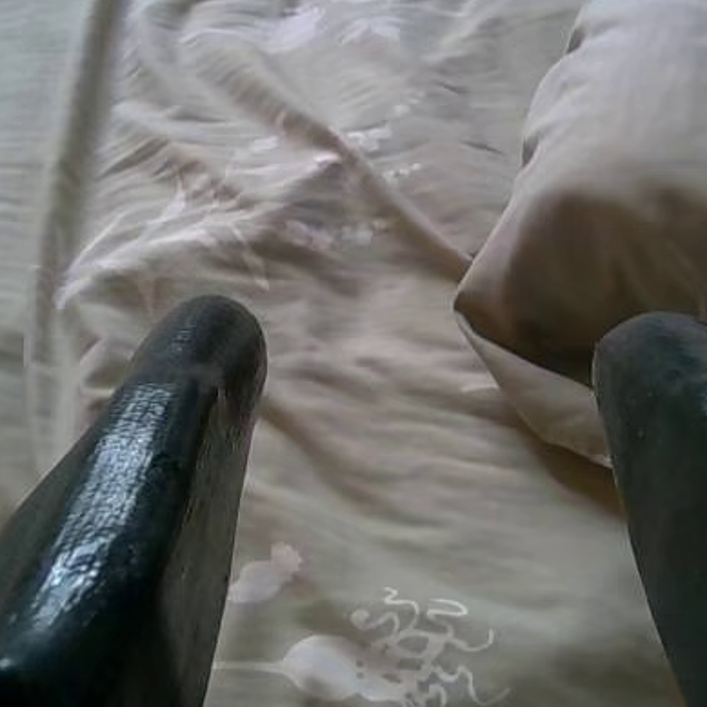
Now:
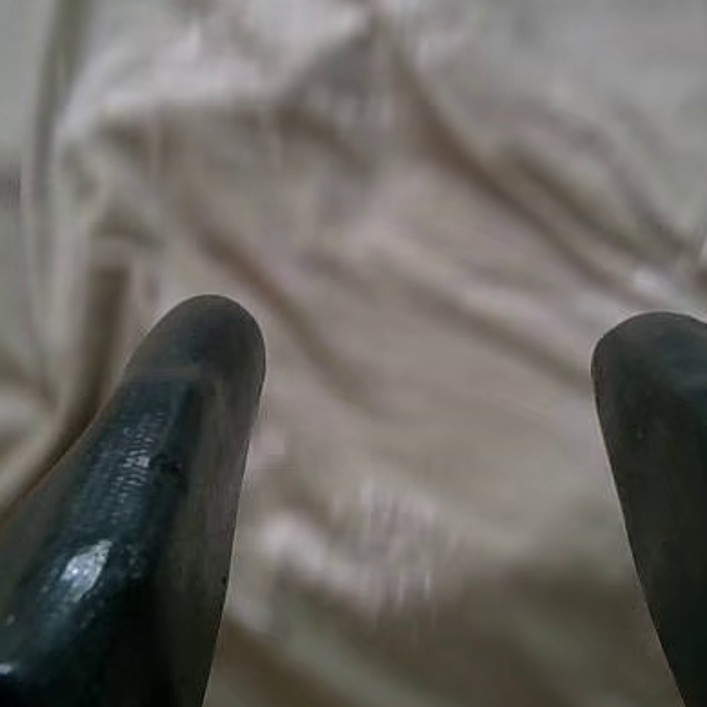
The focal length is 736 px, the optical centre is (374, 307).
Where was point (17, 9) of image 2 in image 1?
[20, 202]
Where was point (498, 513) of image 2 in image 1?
[533, 599]
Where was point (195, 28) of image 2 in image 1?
[180, 192]
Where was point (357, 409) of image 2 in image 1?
[369, 513]
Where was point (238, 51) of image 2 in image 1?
[220, 204]
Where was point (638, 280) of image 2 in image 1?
hidden
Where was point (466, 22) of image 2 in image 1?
[425, 150]
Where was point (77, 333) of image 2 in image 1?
hidden
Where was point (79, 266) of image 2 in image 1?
[81, 412]
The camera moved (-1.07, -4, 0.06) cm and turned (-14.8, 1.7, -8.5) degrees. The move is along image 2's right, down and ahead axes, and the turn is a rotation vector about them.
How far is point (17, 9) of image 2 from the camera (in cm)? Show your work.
Match in image 1: (20, 202)
Lens distortion: small
Without the rotation = (20, 202) rotated by (14.8, -1.7, 8.5) degrees = (-3, -67)
Parallax in y = -67 - 9 = -76 px
Pixels from centre = -67 - 307 = -374 px
Depth = (focal length * move down - pixels from centre * move ahead) / parallax = (736 * (-4) - (-374) * 0.06) / (-76) = (-2944 - (-22.44)) / (-76) = -2921.56 / (-76) = 38.4 cm
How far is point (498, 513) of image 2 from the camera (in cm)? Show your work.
Match in image 1: (533, 599)
Lens distortion: small
Without the rotation = (533, 599) rotated by (14.8, -1.7, 8.5) degrees = (472, 412)
Parallax in y = 412 - 513 = -101 px
Pixels from centre = 412 - 307 = 105 px
Depth = (focal length * move down - pixels from centre * move ahead) / parallax = (736 * (-4) - 105 * 0.06) / (-101) = (-2944 - 6.3) / (-101) = -2950.3 / (-101) = 29.2 cm
